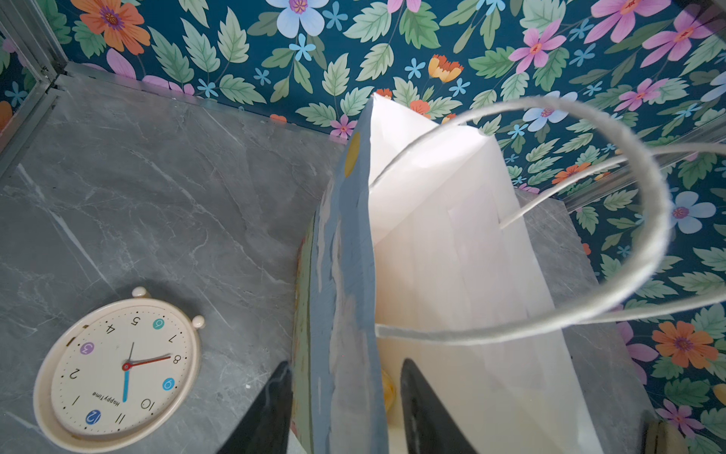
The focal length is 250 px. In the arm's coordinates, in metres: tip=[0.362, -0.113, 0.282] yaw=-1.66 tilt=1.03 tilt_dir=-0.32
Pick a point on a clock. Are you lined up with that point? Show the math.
Clock: pixel (119, 369)
Where the gripper would land if lowered vertically: (269, 385)
Gap right in the picture ≈ -0.147 m
Gap up in the picture ≈ 0.012 m
Picture right, in the arm's axes = (cos(yaw), sin(yaw)) = (cos(-1.66), sin(-1.66)) = (-0.089, -0.996)
Picture up, in the arm's axes = (-sin(yaw), cos(yaw)) = (0.996, -0.089)
Move = gap right * picture right + gap up * picture up = -0.147 * (-0.089, -0.996) + 0.012 * (0.996, -0.089) = (0.025, 0.145) m
New position = tip + move = (0.362, -0.113) + (0.025, 0.145) = (0.387, 0.032) m
Length of the move = sqrt(0.025^2 + 0.145^2) = 0.147 m
Lined up (within 0.02 m)? 0.147 >= 0.02, so no
